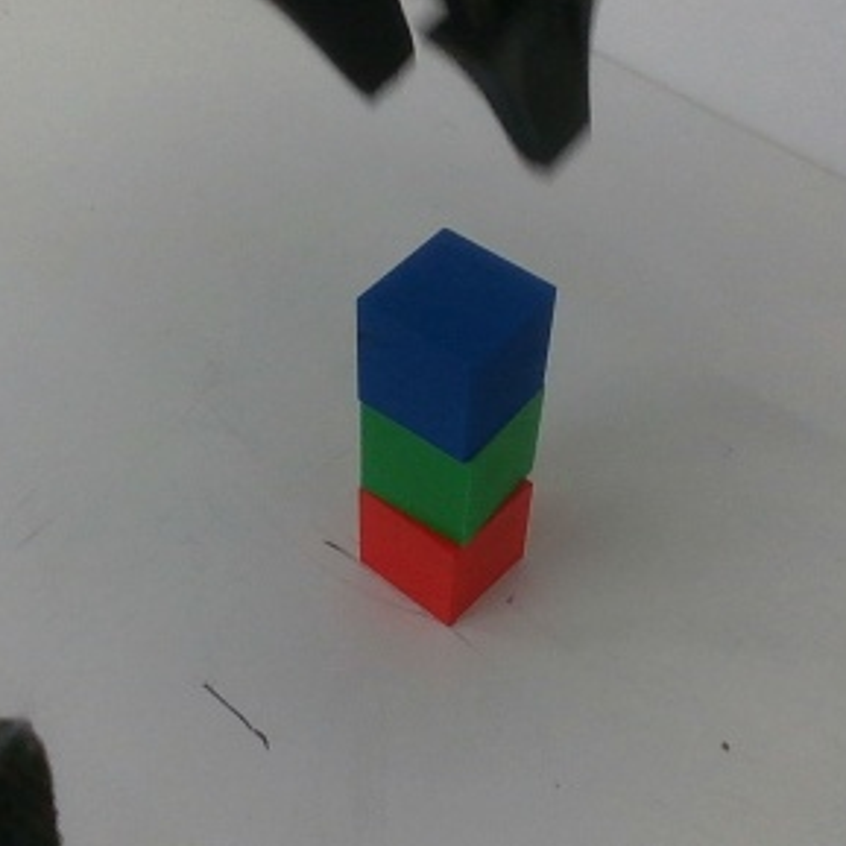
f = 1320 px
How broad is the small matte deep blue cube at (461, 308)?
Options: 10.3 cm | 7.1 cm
7.1 cm
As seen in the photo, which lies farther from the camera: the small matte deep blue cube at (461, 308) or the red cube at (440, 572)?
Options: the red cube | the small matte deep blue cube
the red cube
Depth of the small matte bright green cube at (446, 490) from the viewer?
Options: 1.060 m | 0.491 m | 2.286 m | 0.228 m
0.491 m
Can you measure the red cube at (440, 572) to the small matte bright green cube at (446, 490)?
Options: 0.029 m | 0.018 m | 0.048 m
0.048 m
